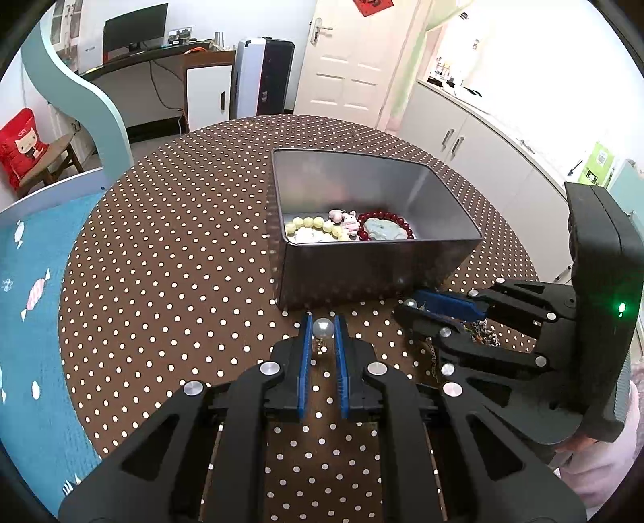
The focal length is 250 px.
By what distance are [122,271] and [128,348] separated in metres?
0.066

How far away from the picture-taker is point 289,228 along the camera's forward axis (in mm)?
199

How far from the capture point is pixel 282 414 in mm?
60

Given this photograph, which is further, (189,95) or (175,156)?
(189,95)

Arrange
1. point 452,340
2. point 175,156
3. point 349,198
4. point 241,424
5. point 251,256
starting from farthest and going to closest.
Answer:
point 175,156 > point 349,198 > point 251,256 > point 452,340 > point 241,424

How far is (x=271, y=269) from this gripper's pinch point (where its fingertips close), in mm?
67

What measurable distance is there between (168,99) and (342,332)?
224.0 centimetres

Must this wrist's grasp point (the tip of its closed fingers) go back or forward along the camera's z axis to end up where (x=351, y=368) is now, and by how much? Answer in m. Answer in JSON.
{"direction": "back", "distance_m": 0.052}

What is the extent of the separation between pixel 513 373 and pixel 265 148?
334 millimetres

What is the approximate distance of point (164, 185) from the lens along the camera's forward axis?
21.6cm

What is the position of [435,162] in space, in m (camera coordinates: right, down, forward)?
(0.201, -0.172, 0.384)

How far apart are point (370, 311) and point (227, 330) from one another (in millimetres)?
103

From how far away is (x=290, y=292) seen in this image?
0.478 feet

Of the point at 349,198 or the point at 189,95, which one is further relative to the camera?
the point at 189,95

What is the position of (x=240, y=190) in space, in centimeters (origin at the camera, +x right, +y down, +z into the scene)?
(-8.2, -6.9, 23.1)

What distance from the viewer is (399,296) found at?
19.1 centimetres

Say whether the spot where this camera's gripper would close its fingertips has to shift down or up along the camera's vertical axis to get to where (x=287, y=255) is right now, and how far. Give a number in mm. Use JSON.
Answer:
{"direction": "up", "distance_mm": 36}

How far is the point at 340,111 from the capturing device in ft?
6.406

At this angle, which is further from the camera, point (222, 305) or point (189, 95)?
point (189, 95)

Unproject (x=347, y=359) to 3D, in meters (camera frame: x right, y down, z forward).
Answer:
(0.009, 0.036, 0.084)

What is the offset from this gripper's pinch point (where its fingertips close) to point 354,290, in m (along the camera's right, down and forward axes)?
(0.021, -0.014, 0.032)

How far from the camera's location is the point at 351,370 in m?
0.078

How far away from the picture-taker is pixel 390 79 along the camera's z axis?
1.763 meters

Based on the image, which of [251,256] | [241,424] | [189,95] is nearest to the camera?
[241,424]

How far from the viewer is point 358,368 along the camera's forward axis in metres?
0.079

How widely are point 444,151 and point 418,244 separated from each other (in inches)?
43.49

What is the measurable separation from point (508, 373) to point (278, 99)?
5.880ft
